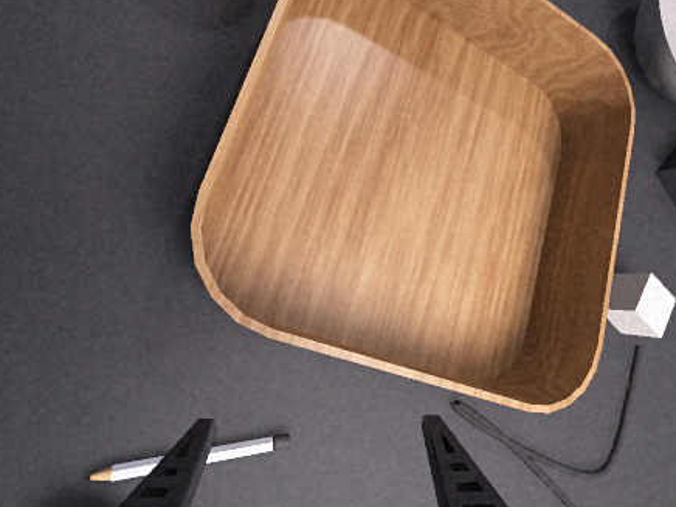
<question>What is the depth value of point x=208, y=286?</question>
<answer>Roughly 16.6 cm from the viewpoint.</answer>
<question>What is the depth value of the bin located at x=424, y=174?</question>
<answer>Roughly 27.4 cm from the viewpoint.</answer>
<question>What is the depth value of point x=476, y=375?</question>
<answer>Roughly 27.7 cm from the viewpoint.</answer>
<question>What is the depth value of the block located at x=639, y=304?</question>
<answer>Roughly 29.9 cm from the viewpoint.</answer>
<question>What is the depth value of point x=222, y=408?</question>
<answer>Roughly 22.2 cm from the viewpoint.</answer>
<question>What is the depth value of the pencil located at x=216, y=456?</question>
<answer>Roughly 21.3 cm from the viewpoint.</answer>
